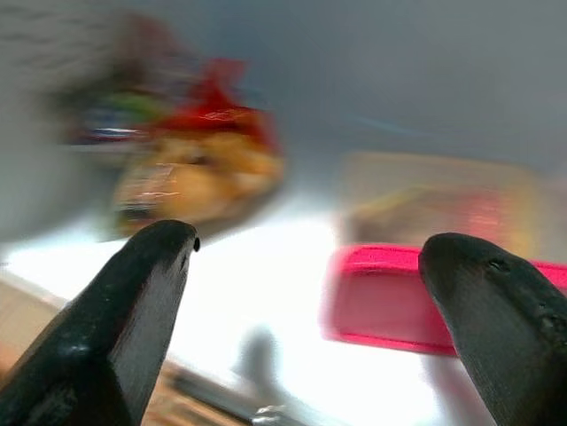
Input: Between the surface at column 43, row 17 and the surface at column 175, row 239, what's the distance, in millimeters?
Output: approximately 131 millimeters
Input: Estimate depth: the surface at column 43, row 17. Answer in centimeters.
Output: approximately 14.9 centimeters
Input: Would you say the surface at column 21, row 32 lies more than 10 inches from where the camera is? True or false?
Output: false
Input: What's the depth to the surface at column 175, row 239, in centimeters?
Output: approximately 8.4 centimeters
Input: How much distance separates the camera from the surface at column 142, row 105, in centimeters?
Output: approximately 18.7 centimeters
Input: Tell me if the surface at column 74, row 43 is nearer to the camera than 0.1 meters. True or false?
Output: false
